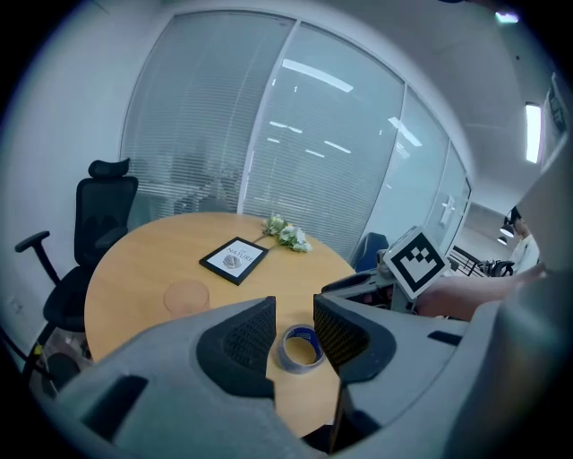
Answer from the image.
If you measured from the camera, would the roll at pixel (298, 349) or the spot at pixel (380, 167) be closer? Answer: roll at pixel (298, 349)
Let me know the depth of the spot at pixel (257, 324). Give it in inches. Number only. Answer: 3.2
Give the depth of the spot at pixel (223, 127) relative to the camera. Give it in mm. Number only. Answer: 684
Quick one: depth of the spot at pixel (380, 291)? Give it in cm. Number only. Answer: 15.8
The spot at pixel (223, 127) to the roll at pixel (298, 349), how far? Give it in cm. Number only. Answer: 109.3
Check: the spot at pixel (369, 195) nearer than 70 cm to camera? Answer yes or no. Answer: no
